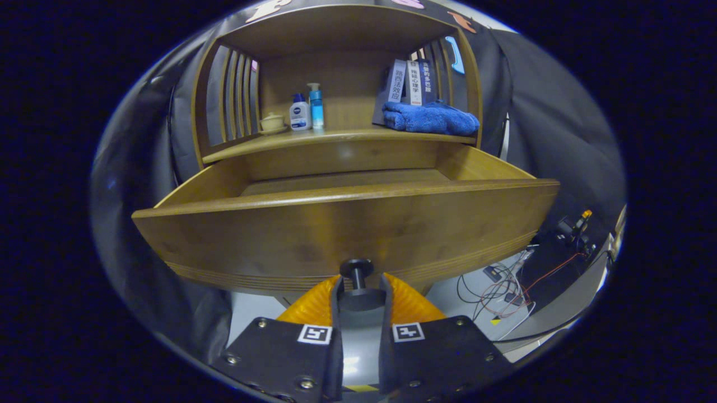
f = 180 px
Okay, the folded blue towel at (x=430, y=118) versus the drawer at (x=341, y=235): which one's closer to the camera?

drawer

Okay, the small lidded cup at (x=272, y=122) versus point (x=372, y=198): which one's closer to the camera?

point (x=372, y=198)

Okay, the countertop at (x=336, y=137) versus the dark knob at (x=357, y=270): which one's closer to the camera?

dark knob

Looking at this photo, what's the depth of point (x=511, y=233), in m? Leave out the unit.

0.167

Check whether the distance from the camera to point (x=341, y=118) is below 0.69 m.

yes

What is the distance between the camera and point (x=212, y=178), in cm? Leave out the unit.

24.3

